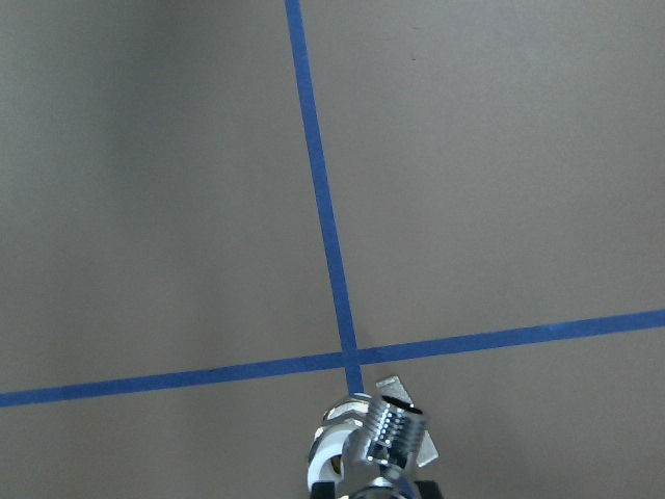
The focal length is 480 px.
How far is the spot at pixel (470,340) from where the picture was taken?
29.7 centimetres

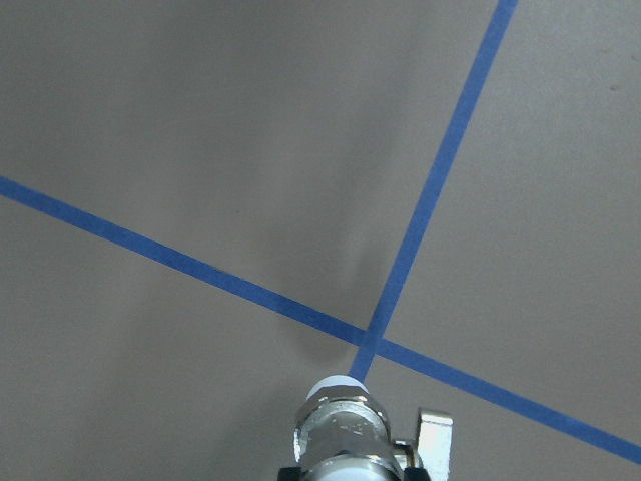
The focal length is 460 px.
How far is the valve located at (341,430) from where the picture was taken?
16.5 centimetres

